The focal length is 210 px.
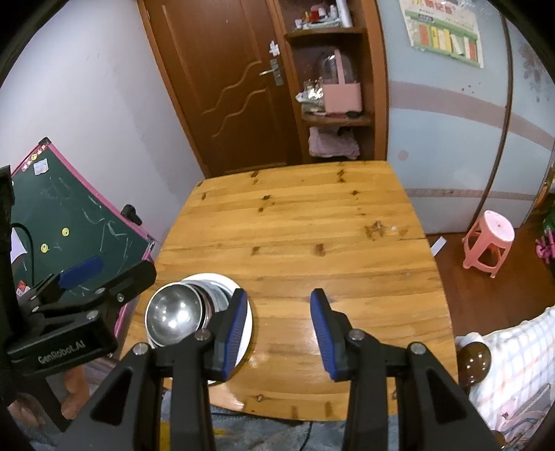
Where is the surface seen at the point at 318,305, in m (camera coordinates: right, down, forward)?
(0.021, 0.034, 0.104)

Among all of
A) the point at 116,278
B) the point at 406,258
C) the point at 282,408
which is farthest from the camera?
the point at 406,258

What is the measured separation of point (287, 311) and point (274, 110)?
4.510 ft

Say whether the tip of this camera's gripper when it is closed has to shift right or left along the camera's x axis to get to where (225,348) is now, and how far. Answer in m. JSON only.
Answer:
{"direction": "left", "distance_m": 0.022}

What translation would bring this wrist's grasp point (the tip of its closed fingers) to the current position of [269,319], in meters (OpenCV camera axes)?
(-0.016, 0.102, 0.220)

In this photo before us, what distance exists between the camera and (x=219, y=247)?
49.0 centimetres

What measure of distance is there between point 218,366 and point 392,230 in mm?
443

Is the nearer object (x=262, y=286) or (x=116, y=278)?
(x=116, y=278)

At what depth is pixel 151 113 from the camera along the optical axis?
3.385 ft

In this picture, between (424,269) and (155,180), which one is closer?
(424,269)

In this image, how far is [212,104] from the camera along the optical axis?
126.0 centimetres

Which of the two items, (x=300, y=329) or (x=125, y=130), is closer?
(x=300, y=329)

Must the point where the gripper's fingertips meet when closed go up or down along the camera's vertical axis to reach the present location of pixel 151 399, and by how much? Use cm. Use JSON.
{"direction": "down", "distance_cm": 1.9}

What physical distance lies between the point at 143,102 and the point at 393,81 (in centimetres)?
138.1

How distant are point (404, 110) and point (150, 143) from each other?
54.94 inches

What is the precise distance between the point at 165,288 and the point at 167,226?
1117 millimetres

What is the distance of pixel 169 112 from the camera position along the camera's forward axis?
1203 millimetres

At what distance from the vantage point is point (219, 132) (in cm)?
144.4

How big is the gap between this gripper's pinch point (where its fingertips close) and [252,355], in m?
0.24

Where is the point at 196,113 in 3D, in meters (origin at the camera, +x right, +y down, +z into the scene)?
(-0.614, -0.943, 1.317)

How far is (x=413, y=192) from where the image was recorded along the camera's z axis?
921 mm

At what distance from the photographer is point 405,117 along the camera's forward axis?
64.4 cm

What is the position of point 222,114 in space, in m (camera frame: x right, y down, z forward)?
(-0.402, -0.908, 1.323)

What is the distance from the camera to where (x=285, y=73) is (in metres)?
1.06

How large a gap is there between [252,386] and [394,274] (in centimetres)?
31.4

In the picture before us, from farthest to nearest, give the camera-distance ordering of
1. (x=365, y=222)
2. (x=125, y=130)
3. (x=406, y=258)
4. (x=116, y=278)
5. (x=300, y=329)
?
(x=125, y=130)
(x=365, y=222)
(x=406, y=258)
(x=300, y=329)
(x=116, y=278)

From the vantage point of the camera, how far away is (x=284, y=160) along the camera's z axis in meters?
1.59
